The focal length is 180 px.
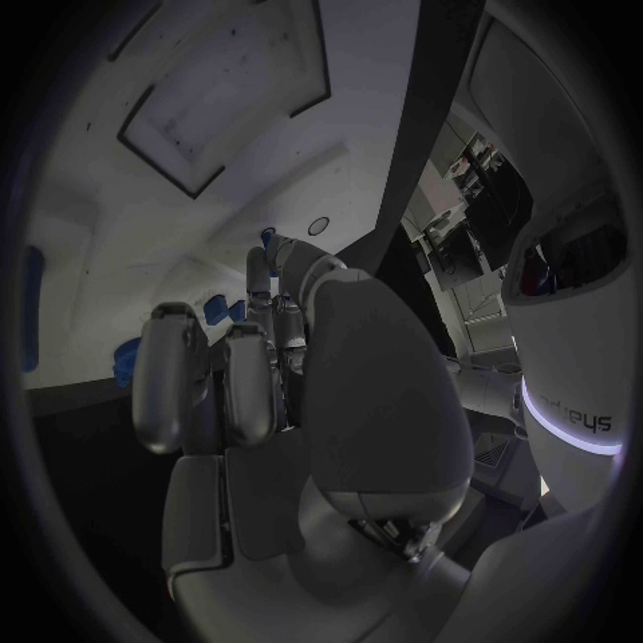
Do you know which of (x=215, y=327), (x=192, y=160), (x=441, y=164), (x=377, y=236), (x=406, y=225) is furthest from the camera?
(x=406, y=225)

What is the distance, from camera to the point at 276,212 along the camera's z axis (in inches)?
4.56

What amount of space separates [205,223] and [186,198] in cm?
2.1

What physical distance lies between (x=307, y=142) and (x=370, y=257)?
334 mm

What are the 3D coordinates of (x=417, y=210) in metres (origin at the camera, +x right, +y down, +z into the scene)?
(0.808, -0.714, 1.231)

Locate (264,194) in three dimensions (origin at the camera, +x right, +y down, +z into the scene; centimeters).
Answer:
(-3.3, -6.3, 10.0)

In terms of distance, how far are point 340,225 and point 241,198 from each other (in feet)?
0.38

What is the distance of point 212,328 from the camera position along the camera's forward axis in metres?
0.22

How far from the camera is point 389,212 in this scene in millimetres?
230

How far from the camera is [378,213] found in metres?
0.21

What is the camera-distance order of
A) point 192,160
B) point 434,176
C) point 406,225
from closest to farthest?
point 192,160
point 434,176
point 406,225

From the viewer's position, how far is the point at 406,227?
1403 mm

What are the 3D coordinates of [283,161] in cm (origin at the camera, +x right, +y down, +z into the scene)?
(-2.0, -7.4, 8.8)

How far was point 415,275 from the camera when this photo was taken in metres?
1.26

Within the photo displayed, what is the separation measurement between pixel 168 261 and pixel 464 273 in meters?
1.73

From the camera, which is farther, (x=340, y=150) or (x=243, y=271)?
(x=243, y=271)

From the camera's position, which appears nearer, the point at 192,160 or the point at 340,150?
the point at 192,160

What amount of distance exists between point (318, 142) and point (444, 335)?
1432 millimetres

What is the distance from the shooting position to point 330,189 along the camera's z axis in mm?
123

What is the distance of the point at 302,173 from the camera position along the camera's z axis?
0.10m

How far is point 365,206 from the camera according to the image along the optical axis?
183 millimetres

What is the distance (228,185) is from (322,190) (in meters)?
0.07

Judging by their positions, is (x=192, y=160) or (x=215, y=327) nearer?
(x=192, y=160)
